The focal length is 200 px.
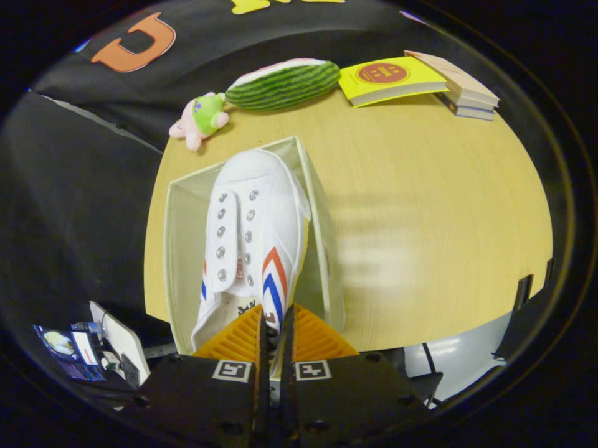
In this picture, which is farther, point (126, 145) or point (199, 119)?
point (126, 145)

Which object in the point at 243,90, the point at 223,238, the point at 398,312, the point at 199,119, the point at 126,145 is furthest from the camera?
the point at 126,145

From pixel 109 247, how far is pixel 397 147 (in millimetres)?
1169

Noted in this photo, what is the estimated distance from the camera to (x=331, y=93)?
0.429 m

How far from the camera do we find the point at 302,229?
130 millimetres

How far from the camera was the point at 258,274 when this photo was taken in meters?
0.128

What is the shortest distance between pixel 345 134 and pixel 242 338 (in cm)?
43.7

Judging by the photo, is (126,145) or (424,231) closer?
(424,231)

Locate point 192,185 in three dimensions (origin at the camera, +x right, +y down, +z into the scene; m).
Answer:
(-0.144, -0.061, 0.242)

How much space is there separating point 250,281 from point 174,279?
142 mm

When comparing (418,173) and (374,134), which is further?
(374,134)

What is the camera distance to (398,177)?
32.6cm

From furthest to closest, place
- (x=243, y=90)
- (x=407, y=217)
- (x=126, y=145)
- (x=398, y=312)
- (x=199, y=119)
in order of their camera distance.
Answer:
(x=126, y=145) > (x=199, y=119) > (x=243, y=90) > (x=407, y=217) > (x=398, y=312)

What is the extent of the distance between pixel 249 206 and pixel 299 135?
1.139 ft

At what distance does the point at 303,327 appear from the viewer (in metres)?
0.105

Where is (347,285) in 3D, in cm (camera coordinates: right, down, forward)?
(8.0, 11.2, 30.5)

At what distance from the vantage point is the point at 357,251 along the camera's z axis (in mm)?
314

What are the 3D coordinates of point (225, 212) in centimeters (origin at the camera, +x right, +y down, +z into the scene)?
(-5.5, -1.0, 14.4)

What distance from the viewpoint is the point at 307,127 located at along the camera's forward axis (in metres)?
0.415

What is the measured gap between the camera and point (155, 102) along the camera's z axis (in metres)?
0.456

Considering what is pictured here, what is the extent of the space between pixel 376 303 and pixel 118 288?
3.761 feet

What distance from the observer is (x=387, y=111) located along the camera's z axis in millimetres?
377

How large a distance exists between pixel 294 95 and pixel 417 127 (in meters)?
0.294
